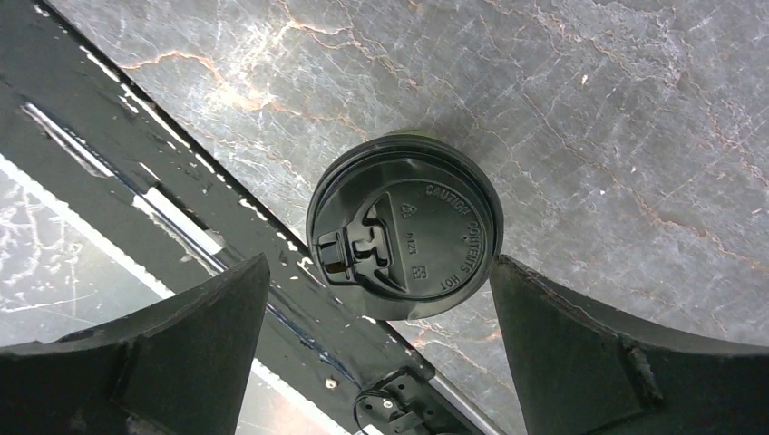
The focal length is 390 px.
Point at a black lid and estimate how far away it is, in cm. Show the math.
Pixel: (404, 217)
Edges: (321, 270), (489, 183)
Size in pixels = √((489 − 321)² + (270 − 183)²) = 189 px
Real size ≈ 8.3 cm
Depth = focal length × real size / size in pixels = 390 × 8.3 / 189 = 17.1 cm
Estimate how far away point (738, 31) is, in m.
0.23
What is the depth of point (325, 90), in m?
0.26
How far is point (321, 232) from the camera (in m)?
0.17
